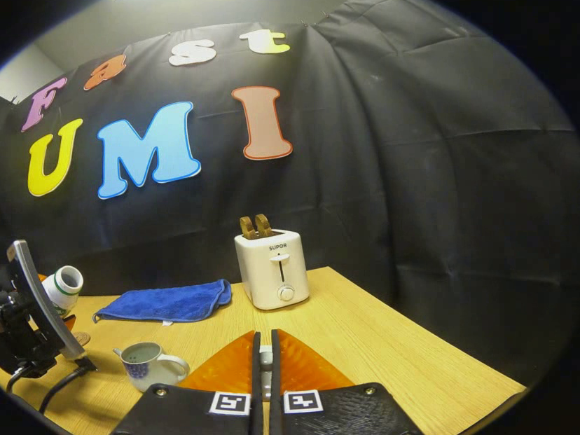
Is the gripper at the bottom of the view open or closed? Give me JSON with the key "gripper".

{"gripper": "closed"}

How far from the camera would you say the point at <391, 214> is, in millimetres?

588

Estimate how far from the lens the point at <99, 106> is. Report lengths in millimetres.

510

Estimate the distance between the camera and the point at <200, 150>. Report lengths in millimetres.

622

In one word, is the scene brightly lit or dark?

Bright

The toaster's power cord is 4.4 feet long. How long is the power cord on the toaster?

4.4 feet

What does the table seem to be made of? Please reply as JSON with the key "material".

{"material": "wood"}

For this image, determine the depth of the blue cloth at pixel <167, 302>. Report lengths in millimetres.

421

